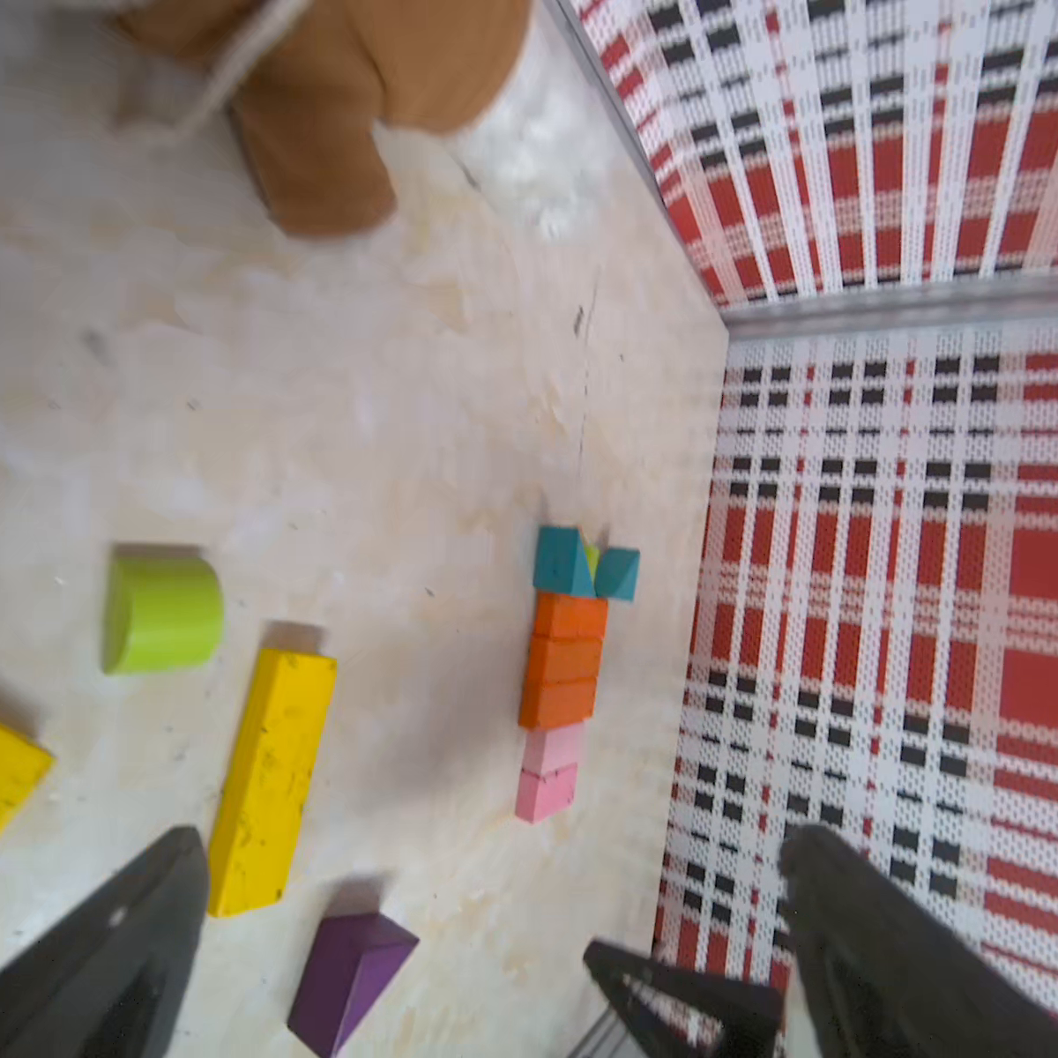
Question: To pick up the yellow bar at (252,843), how wide is it across (centimetres)? Just the number.
Answer: 3.1

Question: So how far away from us is the orange block at (569,619) in this picture (centimetres)? Just the number.
Answer: 41.5

Question: Let me know the depth of the lime cylinder at (164,622). In centimetres, please. Just the number.
Answer: 18.4

Question: camera to the yellow bar at (252,843) distance pls
In centimetres, please. Just the number.
Answer: 21.9

